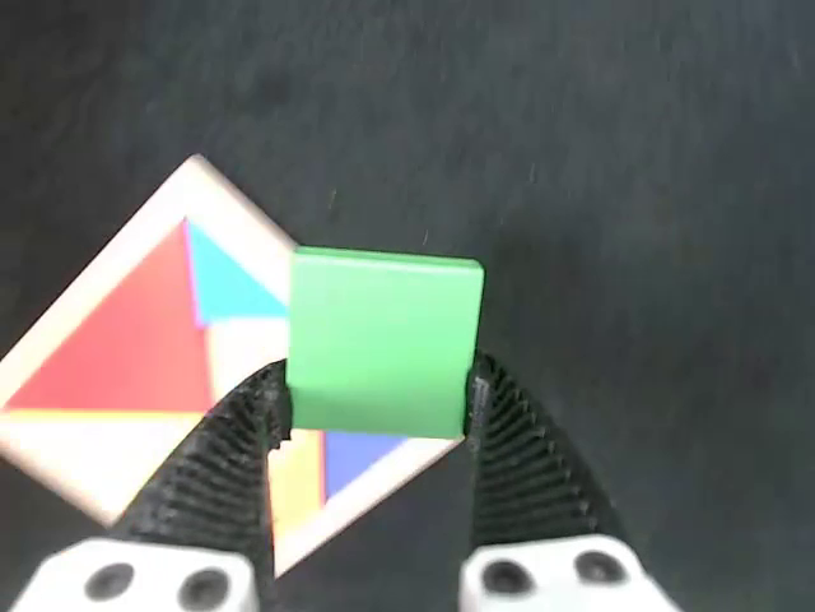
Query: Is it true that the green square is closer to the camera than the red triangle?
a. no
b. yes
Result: b
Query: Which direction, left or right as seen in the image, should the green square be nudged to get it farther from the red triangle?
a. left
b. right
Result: b
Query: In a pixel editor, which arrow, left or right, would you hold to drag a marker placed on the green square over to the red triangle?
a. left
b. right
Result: a
